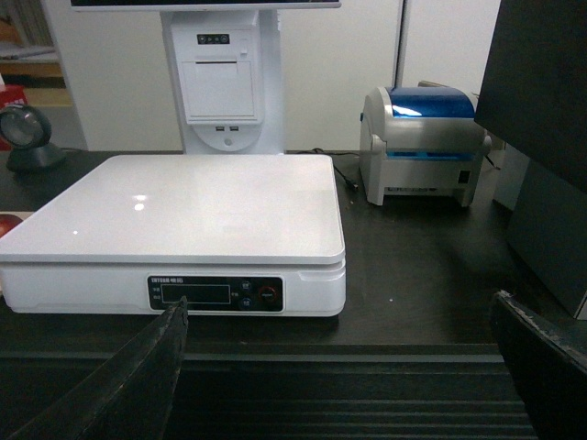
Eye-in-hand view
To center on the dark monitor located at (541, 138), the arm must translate right.
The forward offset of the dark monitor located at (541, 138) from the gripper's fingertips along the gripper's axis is 0.289m.
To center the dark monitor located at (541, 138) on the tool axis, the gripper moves 0.223m to the right and 0.036m down.
